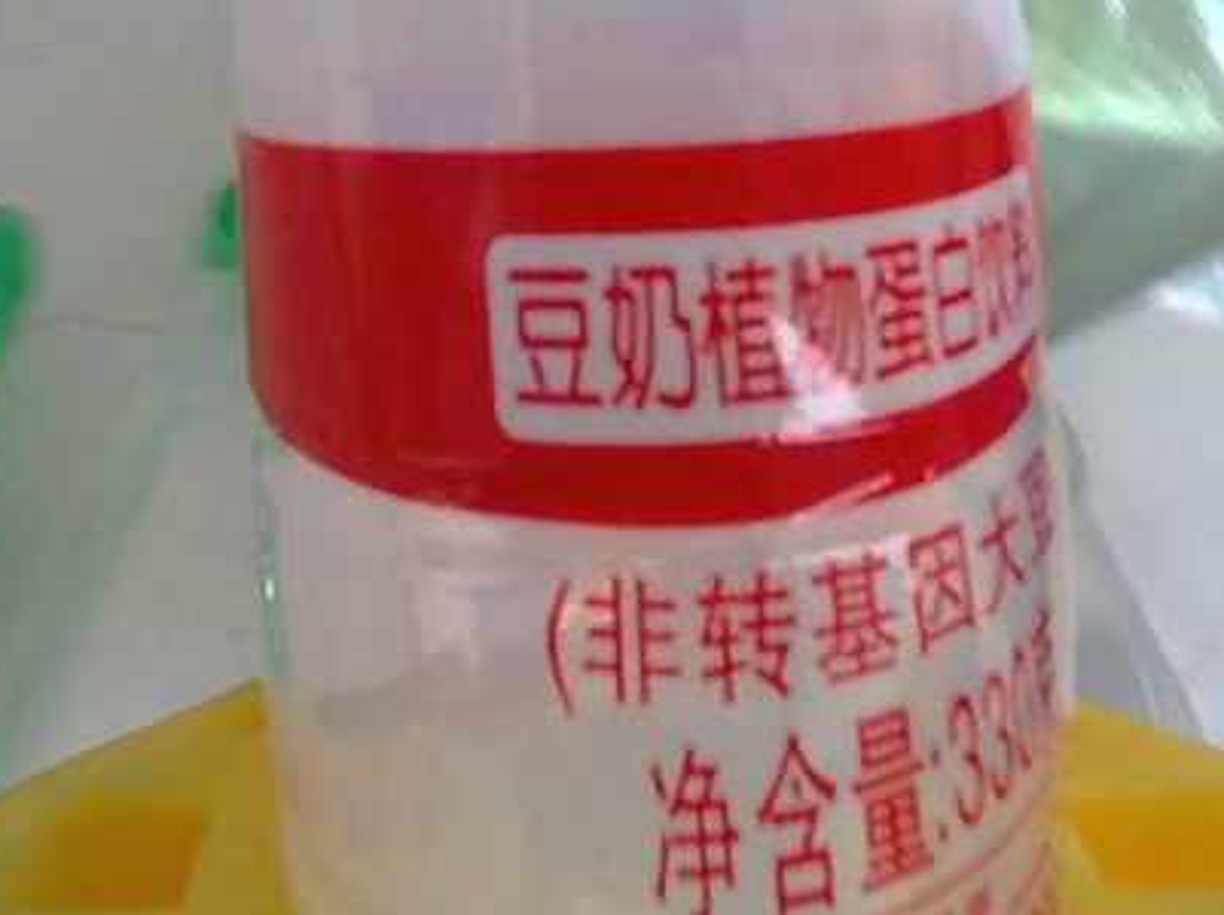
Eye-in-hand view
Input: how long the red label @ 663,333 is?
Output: 4.6 cm
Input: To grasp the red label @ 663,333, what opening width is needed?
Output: 1.8 cm
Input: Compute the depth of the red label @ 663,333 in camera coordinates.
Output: 5.8 cm
